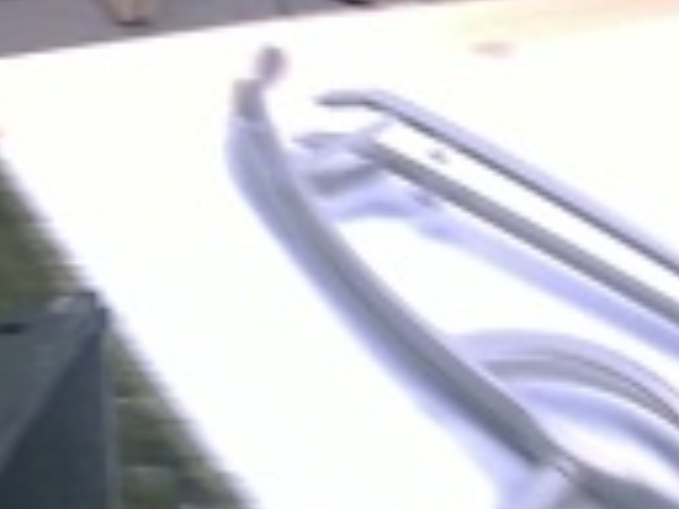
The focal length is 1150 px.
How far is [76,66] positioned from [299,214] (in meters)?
0.164

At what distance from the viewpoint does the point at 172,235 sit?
1.418 feet

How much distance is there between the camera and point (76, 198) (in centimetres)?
44.2

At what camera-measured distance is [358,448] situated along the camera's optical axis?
36.2 centimetres

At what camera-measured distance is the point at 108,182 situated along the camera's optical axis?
453mm

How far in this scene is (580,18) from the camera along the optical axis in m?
0.674

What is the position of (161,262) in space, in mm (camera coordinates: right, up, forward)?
(-65, -3, 418)

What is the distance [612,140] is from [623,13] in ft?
0.593

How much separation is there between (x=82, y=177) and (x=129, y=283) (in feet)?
0.220

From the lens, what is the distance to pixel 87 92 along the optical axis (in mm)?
506

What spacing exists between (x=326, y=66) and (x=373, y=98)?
0.100 meters

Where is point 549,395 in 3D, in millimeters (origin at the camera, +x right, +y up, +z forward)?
(73, -49, 397)

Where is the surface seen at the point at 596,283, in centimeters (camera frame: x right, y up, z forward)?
(10.1, -1.2, 45.3)

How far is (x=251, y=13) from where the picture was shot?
188.1cm

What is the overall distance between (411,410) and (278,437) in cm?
4.7

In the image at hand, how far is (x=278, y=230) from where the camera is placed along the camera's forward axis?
445 mm

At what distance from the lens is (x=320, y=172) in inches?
18.12
